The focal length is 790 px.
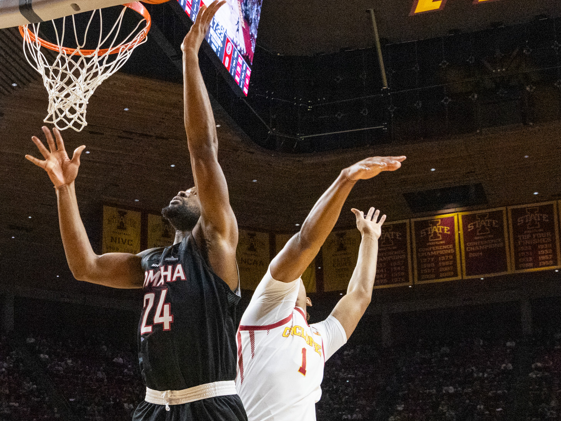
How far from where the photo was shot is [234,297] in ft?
10.1

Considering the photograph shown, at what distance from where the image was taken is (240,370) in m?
4.16

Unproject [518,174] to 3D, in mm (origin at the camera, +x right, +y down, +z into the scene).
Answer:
(5329, -811, 17557)

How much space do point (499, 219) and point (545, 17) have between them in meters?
4.48

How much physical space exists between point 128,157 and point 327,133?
4184mm

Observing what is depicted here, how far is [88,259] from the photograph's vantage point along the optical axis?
331cm

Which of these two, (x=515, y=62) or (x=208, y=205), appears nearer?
(x=208, y=205)

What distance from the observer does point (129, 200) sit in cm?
1843

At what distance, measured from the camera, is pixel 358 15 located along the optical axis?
56.3 feet

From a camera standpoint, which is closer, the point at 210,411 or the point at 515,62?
the point at 210,411

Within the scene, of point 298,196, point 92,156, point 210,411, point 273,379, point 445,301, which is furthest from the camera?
point 445,301

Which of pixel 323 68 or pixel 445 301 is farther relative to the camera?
pixel 445 301

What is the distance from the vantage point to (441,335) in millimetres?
23858

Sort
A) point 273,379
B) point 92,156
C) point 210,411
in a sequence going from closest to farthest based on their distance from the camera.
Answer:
point 210,411 → point 273,379 → point 92,156

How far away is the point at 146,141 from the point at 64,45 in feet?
18.1

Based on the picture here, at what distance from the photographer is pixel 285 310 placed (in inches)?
163

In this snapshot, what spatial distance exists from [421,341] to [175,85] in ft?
44.0

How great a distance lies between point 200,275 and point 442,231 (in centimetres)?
1514

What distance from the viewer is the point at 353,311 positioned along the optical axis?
197 inches

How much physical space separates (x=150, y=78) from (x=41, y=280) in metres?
13.0

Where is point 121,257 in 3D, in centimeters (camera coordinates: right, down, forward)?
(-67, 20, 335)

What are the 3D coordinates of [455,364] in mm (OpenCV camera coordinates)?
(4792, 4200, 21484)

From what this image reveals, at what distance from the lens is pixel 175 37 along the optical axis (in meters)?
12.7
